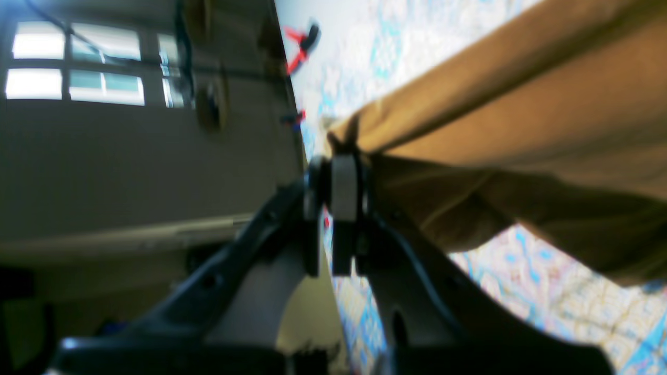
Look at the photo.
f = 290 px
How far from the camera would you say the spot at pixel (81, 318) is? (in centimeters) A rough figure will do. 289 cm.
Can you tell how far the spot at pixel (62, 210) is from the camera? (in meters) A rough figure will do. 1.64 m.
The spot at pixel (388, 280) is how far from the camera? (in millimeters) 82 mm.
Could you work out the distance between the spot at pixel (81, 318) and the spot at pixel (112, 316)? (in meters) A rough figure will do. 0.27 m.
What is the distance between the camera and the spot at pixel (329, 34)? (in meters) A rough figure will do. 0.75 m.
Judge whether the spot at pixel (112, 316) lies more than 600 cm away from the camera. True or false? False.
